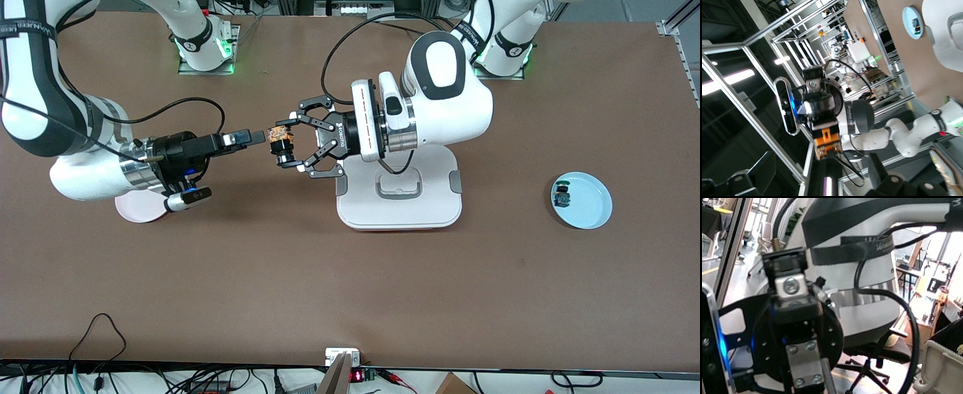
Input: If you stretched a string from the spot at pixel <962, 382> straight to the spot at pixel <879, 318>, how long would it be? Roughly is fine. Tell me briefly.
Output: I'd say 1972mm.
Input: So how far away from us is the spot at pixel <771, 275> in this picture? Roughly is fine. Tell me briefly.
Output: About 292mm.
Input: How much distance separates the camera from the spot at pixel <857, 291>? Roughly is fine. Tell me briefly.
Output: Looks like 420mm.
